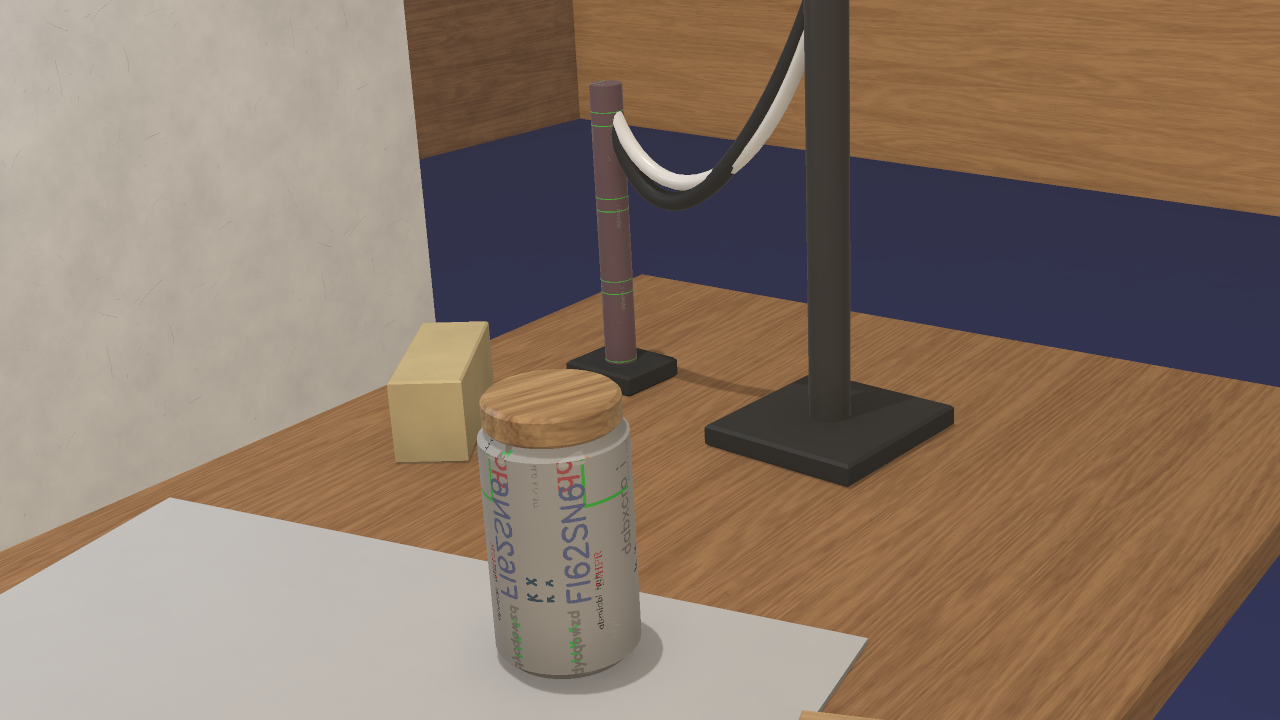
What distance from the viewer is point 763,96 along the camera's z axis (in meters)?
0.95

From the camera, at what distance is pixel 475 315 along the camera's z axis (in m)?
3.38

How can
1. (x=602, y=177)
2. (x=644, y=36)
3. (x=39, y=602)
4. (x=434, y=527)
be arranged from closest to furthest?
(x=39, y=602), (x=434, y=527), (x=602, y=177), (x=644, y=36)

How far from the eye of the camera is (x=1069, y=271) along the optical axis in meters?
3.46

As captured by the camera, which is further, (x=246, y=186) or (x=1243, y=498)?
(x=246, y=186)

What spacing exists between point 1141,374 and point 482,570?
1.639 ft

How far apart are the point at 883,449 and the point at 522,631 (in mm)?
306

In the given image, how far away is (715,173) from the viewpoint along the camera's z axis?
989 mm

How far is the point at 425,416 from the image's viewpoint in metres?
0.98

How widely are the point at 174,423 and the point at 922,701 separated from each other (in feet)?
2.67

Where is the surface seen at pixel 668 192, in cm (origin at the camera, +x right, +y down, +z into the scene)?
(1.9, -11.1, 102.7)

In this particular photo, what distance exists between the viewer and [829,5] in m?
0.89

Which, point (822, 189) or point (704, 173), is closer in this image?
point (822, 189)

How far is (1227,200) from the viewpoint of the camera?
12.681ft

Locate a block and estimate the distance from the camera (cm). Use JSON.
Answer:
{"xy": [440, 392], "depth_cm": 96.9}

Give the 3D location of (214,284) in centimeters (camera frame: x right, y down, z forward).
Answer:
(-36.4, -6.5, 132.7)

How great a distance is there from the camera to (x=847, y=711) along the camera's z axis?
2.301 feet

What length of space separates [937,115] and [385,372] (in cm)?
314.1
